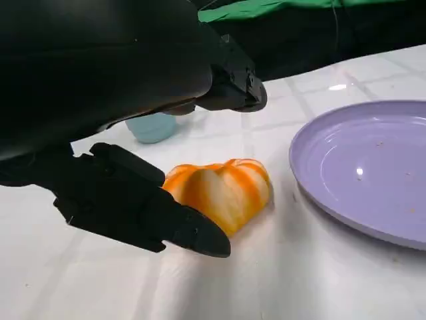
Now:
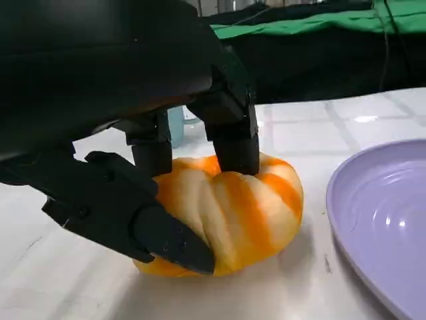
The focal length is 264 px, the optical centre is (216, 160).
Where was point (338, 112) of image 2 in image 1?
[298, 87]
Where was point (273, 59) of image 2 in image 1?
[239, 42]
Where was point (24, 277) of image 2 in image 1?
[92, 242]
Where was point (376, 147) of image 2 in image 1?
[321, 115]
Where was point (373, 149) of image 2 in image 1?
[319, 117]
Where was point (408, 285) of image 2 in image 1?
[338, 200]
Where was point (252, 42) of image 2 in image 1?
[218, 28]
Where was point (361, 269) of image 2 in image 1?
[309, 194]
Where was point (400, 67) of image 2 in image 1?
[349, 36]
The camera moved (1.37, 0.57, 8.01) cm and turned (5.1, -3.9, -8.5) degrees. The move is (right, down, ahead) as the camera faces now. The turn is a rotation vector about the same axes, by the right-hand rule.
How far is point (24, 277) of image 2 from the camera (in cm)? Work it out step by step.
In image 1: (92, 242)
Lens distortion: small
With the camera's turn undone = (92, 242) rotated by (-5.1, 3.9, 8.5) degrees = (98, 247)
Parallax in x = 98 - 24 = 74 px
Pixels from centre = 98 - 216 = -118 px
Depth = (focal length * move right - pixels from centre * move ahead) / parallax = (264 * 1.37 - (-118) * 8.01) / 74 = (361.68 - (-945.18)) / 74 = 1306.86 / 74 = 17.7 cm
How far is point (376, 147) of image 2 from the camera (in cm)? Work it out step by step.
In image 1: (321, 115)
Lens distortion: small
With the camera's turn undone = (321, 115) rotated by (-5.1, 3.9, 8.5) degrees = (345, 155)
Parallax in x = 345 - 376 = -31 px
Pixels from centre = 345 - 216 = 129 px
Depth = (focal length * move right - pixels from centre * move ahead) / parallax = (264 * 1.37 - 129 * 8.01) / (-31) = (361.68 - 1033.29) / (-31) = -671.61 / (-31) = 21.7 cm
